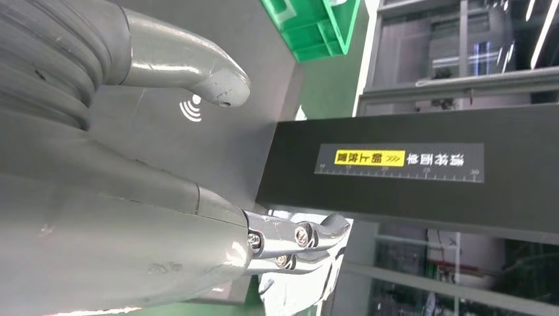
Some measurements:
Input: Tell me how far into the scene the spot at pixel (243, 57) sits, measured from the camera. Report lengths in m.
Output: 0.370 meters from the camera.
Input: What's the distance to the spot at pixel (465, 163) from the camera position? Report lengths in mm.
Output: 285 millimeters.
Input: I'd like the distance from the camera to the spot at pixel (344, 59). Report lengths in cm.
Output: Looks like 71.8 centimeters.
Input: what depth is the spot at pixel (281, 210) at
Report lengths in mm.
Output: About 396 millimeters.
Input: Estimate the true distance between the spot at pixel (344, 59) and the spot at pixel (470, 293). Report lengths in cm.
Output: Just about 188.1 centimeters.
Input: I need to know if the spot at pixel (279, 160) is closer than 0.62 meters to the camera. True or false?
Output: true
